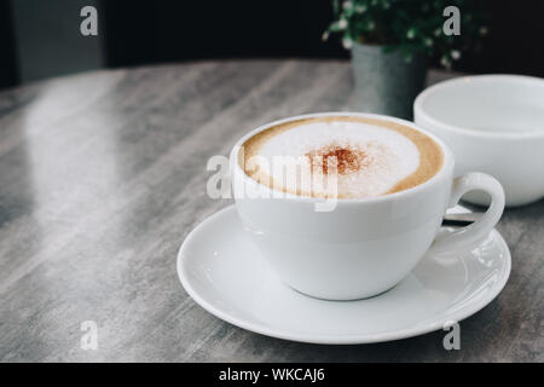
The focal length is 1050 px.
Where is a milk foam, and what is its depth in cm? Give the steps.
Pixel: (342, 136)
Opposite edges: (258, 150), (418, 161)
Size in the image = √((418 − 258)² + (161 − 150)²) = 160 px
True size ≈ 8.0 cm
Depth = focal length × true size ÷ size in the image = 1050 × 8.0 ÷ 160 = 52.5 cm
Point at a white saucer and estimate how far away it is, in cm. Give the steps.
Pixel: (335, 322)
Opposite edges: (180, 278), (495, 295)
Size in the image = √((495 − 180)² + (295 − 278)²) = 315 px
True size ≈ 15.4 cm
Depth = focal length × true size ÷ size in the image = 1050 × 15.4 ÷ 315 = 51.3 cm
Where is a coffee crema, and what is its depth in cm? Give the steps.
Pixel: (340, 157)
Opposite edges: (238, 157), (441, 157)
Size in the image = 441 − 238 = 203 px
True size ≈ 9.9 cm
Depth = focal length × true size ÷ size in the image = 1050 × 9.9 ÷ 203 = 51.2 cm
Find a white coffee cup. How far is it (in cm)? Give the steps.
Pixel: (357, 226)
Opposite edges: (248, 236), (499, 217)
Size in the image = √((499 − 248)² + (236 − 217)²) = 252 px
True size ≈ 11.8 cm
Depth = focal length × true size ÷ size in the image = 1050 × 11.8 ÷ 252 = 49.2 cm
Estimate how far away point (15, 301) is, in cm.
52.8
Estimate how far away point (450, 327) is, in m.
0.492
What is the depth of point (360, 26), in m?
0.731
